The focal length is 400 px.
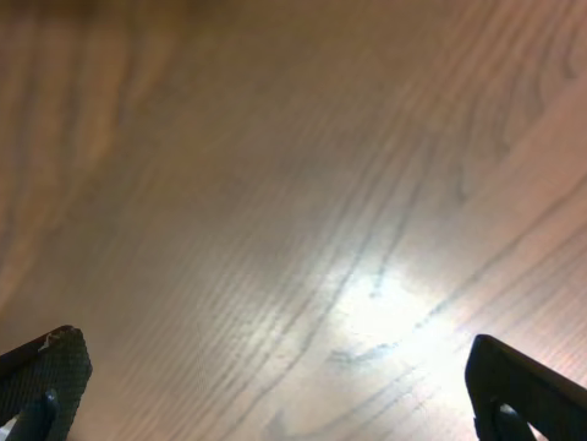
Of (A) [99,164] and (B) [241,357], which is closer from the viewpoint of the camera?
(A) [99,164]

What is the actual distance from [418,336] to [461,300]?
0.04m

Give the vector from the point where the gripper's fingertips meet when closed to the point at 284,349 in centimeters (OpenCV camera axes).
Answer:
(-0.1, 4.7, 15.5)

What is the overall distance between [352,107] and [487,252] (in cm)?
12.5

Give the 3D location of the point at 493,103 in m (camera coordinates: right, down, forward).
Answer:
(0.108, -0.063, 0.220)

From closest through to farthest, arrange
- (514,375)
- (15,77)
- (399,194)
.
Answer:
(514,375)
(15,77)
(399,194)

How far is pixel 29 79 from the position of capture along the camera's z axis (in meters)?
0.18

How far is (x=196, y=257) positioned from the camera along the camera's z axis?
8.72 inches

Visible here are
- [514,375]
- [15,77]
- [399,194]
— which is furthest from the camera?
[399,194]

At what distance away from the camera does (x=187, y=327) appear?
23.4cm

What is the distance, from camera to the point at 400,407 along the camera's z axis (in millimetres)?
278

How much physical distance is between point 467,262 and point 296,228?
11.0 centimetres

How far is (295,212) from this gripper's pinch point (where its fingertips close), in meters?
0.13

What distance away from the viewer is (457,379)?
277 millimetres

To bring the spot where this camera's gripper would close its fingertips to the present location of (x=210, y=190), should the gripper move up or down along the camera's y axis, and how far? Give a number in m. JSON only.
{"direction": "up", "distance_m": 0.051}

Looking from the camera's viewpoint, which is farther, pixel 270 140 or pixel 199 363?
pixel 199 363

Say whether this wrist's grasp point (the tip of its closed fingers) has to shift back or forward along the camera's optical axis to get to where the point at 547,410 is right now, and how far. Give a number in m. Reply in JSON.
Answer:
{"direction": "back", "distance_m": 0.024}

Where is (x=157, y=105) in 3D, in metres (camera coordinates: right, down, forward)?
(-0.068, -0.057, 0.194)

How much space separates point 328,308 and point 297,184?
0.263ft

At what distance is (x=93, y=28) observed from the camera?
0.588 ft

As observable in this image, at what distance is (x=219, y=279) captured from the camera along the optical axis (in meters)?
0.23

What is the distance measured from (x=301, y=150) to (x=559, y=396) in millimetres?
163

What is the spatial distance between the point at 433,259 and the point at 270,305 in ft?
0.34

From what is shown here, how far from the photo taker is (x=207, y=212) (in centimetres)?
21.4

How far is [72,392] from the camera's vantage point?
0.09 meters

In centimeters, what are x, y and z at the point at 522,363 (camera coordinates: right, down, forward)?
(4.4, 2.7, 7.9)

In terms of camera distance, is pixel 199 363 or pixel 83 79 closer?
pixel 83 79
